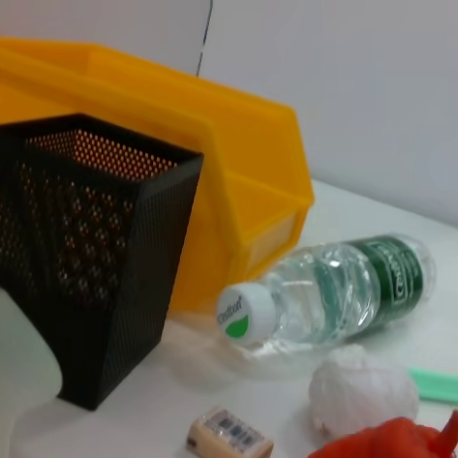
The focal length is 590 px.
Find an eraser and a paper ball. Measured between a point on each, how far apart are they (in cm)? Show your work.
Eraser: pixel (229, 438), depth ≈ 25.4 cm
Paper ball: pixel (364, 395), depth ≈ 26.1 cm
Offset in the image plane ≈ 6.1 cm
Depth offset = 26.1 - 25.4 = 0.7 cm
Straight-line distance = √(offset in the image plane² + depth offset²) = √(6.1² + 0.7²) = 6.1 cm
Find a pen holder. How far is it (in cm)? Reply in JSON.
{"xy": [78, 261], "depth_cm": 24.1}
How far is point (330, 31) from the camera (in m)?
0.722
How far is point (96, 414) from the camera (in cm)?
26.2
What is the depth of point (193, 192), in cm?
28.6
